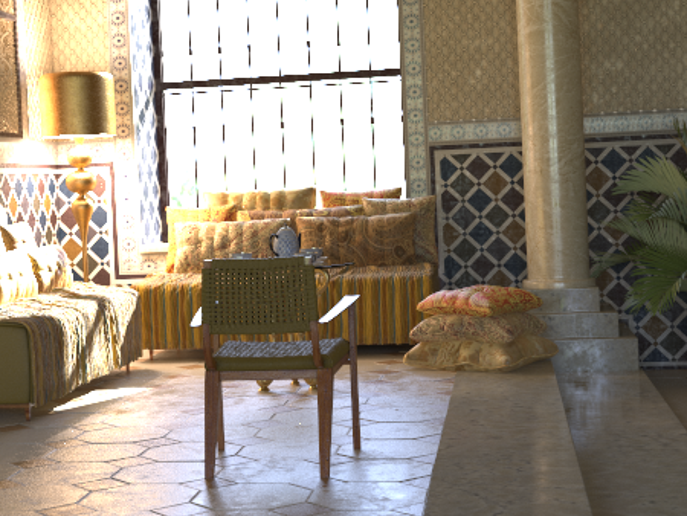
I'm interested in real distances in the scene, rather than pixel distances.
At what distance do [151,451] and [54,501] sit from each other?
4.39 ft

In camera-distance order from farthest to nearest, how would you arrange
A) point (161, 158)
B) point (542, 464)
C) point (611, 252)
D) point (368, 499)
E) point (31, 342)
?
1. point (161, 158)
2. point (611, 252)
3. point (31, 342)
4. point (542, 464)
5. point (368, 499)

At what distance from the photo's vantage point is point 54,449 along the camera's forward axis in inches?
334

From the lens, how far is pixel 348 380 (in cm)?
1099

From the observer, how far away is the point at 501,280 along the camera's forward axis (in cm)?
1366

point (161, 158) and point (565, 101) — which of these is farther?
point (161, 158)

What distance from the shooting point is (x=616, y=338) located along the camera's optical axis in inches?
486

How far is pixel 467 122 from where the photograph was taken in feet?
44.6

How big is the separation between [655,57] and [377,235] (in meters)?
3.26

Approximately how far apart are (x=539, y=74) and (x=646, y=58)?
55.2 inches

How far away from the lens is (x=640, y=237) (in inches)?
483

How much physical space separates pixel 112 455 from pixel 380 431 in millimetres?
1722

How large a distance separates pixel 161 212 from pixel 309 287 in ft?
25.8

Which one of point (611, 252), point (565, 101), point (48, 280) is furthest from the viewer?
point (611, 252)

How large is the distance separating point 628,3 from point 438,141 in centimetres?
227

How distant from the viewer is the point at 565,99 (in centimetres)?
1259

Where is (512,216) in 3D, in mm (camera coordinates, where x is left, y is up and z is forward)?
(-1679, 423, 13609)

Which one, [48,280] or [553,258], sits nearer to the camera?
[48,280]

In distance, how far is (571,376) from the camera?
12057 mm

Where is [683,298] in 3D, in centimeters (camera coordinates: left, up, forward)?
(-332, -39, 1346)

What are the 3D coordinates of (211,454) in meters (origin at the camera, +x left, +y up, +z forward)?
(0.73, -1.09, 7.50)

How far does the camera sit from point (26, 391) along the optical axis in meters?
9.49

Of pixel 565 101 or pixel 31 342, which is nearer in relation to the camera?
pixel 31 342
